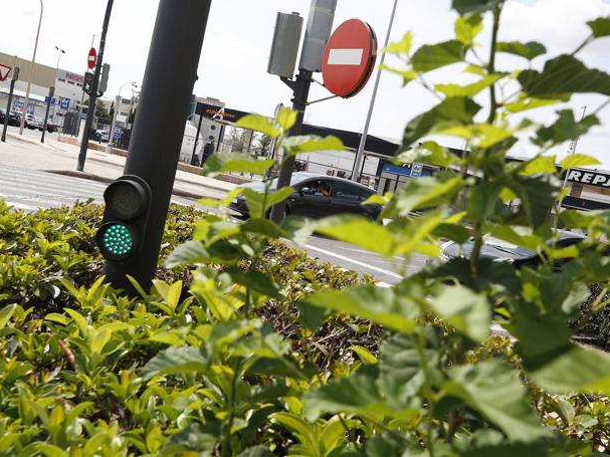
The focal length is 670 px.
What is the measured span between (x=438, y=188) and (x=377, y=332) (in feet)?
6.53

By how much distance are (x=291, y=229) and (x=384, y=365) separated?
0.29 metres

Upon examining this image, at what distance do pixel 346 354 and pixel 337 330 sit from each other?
0.14 m

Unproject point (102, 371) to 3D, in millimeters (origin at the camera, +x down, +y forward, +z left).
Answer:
(379, 1776, 540)

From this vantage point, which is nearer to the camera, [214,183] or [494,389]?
[494,389]

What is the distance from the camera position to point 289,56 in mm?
4768

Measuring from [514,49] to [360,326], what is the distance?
1.75m

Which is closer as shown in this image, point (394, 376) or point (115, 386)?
point (394, 376)

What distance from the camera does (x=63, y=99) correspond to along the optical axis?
44225 mm

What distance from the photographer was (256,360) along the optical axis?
1.18 m

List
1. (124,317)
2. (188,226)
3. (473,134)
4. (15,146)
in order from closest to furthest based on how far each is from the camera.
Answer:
(473,134) < (124,317) < (188,226) < (15,146)

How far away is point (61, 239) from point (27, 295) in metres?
0.79

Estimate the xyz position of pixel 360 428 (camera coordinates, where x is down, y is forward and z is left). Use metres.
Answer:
(0.49, 1.66, -0.14)

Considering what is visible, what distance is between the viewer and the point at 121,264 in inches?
108

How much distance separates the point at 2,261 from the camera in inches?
110

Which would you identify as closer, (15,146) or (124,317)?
(124,317)

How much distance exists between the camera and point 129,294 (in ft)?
9.25

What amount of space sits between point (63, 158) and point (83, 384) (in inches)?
949

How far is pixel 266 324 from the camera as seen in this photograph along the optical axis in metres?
1.11

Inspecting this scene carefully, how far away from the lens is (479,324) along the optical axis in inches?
25.7

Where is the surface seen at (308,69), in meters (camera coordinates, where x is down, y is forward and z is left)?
(-1.13, 4.79, -0.02)

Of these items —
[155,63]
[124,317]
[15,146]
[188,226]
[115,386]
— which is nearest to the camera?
[115,386]

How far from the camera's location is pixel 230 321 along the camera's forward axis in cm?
106
